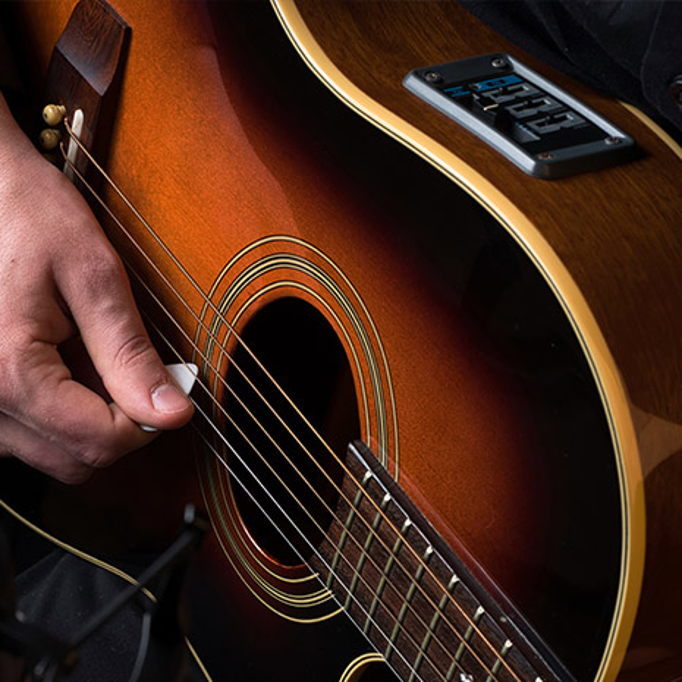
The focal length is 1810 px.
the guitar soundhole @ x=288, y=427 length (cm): 10
